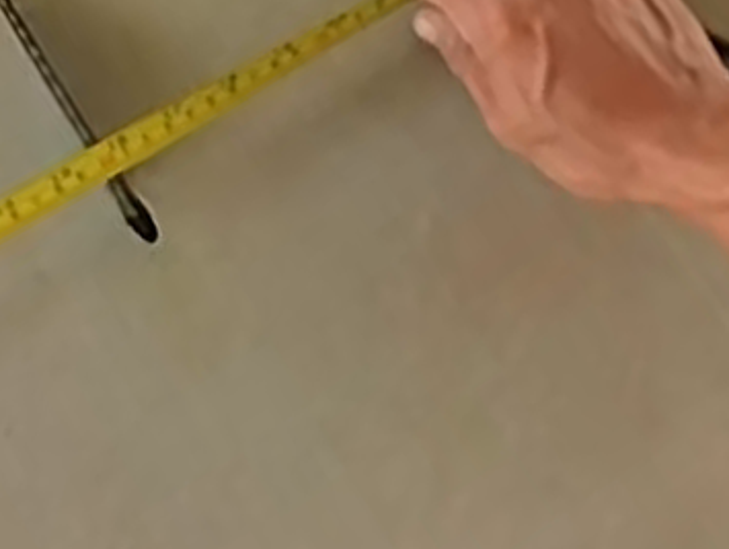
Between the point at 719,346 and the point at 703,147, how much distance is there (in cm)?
10.2

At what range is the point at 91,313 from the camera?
562 millimetres

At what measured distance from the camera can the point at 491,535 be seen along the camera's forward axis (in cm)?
54.8

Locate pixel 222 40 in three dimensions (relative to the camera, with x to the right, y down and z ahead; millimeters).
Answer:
(-59, -98, 598)

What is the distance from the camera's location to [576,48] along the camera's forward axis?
0.503m

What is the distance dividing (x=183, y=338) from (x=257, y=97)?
0.101m

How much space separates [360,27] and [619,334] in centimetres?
16.1

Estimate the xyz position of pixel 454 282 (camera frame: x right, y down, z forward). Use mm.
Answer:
(36, 3, 568)

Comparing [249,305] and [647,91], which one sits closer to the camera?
[647,91]

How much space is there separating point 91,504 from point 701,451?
233 mm

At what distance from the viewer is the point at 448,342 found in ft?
1.845

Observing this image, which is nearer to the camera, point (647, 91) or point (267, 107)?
point (647, 91)

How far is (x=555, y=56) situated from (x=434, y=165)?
8.9 centimetres

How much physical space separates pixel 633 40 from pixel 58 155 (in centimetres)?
23.4

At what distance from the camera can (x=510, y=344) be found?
56.2cm

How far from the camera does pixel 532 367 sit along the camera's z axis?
1.837 feet

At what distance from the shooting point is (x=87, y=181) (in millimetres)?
568

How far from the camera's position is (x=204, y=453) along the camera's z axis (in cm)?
55.1

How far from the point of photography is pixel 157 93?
594 mm

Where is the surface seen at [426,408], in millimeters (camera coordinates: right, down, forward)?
(24, 52, 557)
